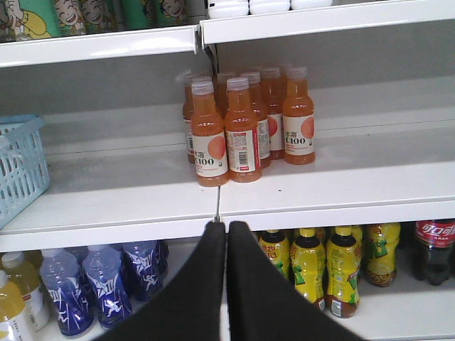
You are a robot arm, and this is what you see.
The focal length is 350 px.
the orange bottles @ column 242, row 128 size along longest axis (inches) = 7.9
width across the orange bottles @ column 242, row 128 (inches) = 2.3
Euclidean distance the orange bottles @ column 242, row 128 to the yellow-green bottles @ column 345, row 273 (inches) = 13.6
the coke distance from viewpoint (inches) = 29.6
